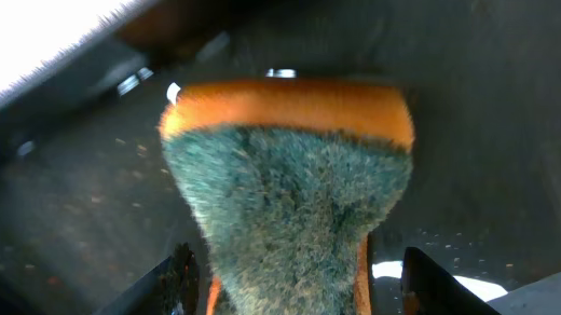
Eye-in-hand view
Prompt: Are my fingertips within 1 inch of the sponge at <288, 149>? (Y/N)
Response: N

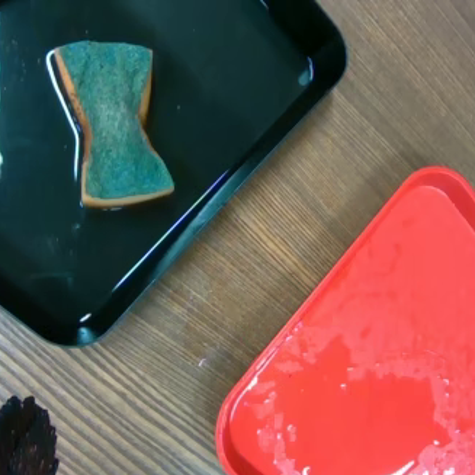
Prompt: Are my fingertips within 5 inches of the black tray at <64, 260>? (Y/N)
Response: N

